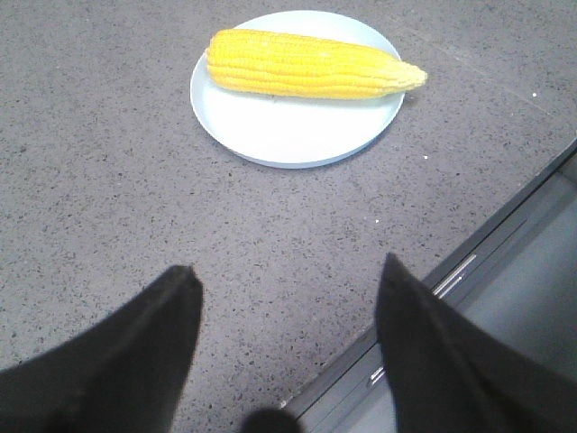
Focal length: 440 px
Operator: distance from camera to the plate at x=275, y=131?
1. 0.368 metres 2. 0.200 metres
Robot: 1. 0.368 metres
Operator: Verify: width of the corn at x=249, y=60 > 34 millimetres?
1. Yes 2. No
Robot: 1. Yes
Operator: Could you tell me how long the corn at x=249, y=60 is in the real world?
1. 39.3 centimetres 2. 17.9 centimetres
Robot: 2. 17.9 centimetres
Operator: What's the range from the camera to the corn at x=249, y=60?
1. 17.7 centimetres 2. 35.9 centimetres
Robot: 2. 35.9 centimetres
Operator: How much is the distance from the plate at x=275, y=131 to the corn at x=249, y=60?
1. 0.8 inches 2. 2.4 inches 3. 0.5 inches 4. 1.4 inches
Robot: 2. 2.4 inches
